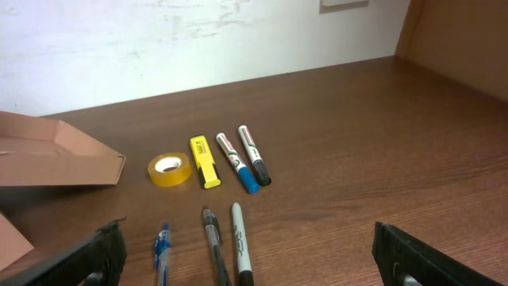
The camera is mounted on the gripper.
When the tape roll is dragged toward the photo's centre, which side of it leads, right or left?
1) right
2) left
Answer:
1
If the robot kept only the left half of the image, would the tape roll still be visible?
1) no
2) yes
Answer:
2
